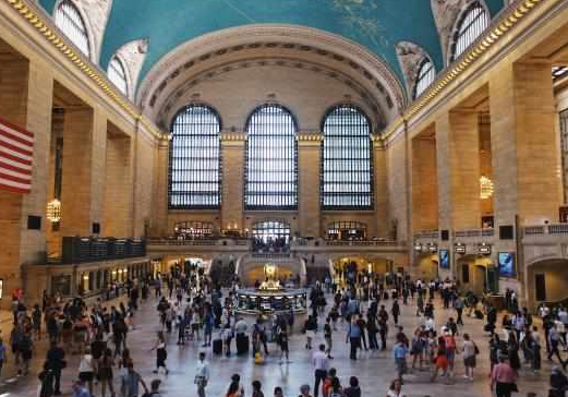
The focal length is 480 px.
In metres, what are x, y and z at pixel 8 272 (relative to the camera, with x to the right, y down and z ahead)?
(-10.67, 2.85, 18.31)

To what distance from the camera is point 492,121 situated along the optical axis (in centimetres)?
2197

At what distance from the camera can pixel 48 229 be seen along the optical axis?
3274cm

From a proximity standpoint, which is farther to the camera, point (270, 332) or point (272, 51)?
point (272, 51)

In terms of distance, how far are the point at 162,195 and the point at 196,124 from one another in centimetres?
710

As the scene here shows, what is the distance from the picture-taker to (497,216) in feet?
69.2

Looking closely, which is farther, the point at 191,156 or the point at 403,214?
the point at 191,156

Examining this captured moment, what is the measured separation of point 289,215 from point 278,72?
12.7 meters

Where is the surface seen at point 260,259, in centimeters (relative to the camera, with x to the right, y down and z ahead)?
(-153, 384, 3025)

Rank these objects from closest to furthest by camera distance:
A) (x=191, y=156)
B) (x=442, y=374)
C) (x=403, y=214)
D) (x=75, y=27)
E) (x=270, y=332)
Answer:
(x=442, y=374), (x=270, y=332), (x=75, y=27), (x=403, y=214), (x=191, y=156)

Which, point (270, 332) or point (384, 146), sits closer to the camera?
point (270, 332)

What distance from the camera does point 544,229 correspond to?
58.7 feet

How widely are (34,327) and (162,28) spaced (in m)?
22.5

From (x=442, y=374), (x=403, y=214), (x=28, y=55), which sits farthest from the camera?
(x=403, y=214)

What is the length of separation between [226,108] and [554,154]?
2898cm

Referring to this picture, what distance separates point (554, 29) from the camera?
17351 mm

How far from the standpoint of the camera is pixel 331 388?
6.97 meters

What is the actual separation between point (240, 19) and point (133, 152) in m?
12.2

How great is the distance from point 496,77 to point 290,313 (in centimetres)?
1445

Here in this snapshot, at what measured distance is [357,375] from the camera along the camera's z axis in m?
10.1

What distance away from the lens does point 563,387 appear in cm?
720

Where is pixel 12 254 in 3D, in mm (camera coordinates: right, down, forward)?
(-10608, 2195, 18509)

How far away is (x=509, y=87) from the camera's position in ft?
66.6
